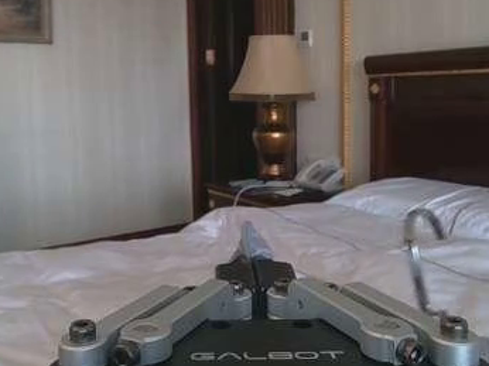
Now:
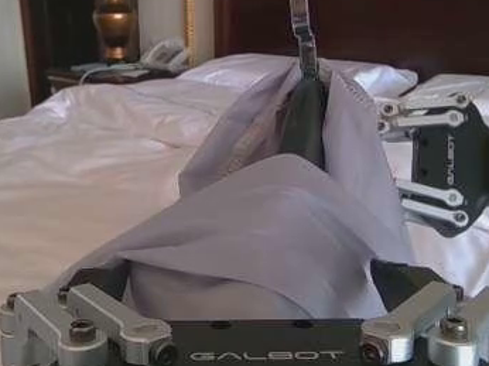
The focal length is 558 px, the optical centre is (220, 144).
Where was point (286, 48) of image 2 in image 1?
[448, 172]
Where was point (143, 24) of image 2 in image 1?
[301, 142]
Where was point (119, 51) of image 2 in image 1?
[276, 168]
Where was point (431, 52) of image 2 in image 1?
out of view
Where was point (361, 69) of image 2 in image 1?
out of view
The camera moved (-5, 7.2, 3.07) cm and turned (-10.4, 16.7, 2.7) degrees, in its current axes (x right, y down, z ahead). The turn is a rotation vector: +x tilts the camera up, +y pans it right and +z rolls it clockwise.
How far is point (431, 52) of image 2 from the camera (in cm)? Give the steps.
Match in image 1: out of view, so can't triangulate
Depth ≈ 195.2 cm
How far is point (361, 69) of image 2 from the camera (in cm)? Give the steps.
Match in image 1: out of view, so can't triangulate
Depth ≈ 192.1 cm
